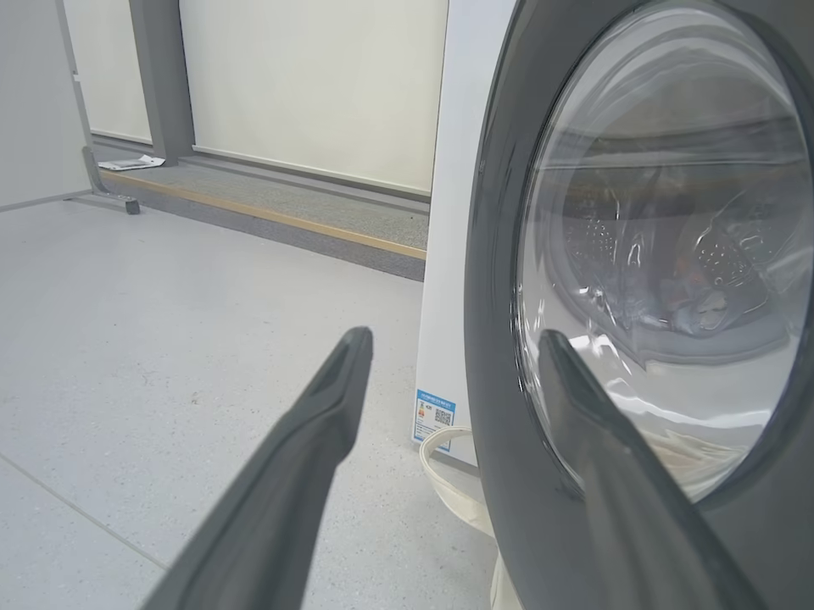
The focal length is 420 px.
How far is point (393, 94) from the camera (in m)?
1.455
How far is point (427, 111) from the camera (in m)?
1.437
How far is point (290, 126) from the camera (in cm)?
168.0
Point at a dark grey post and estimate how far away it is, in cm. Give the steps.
Location: (175, 111)
Edge pixels: (142, 83), (186, 78)
Size in pixels = √((186 - 142)² + (83 - 78)²) = 44 px
Actual size ≈ 17.1 cm
Distance = focal length × actual size / size in pixels = 420 × 17.1 / 44 = 163.2 cm
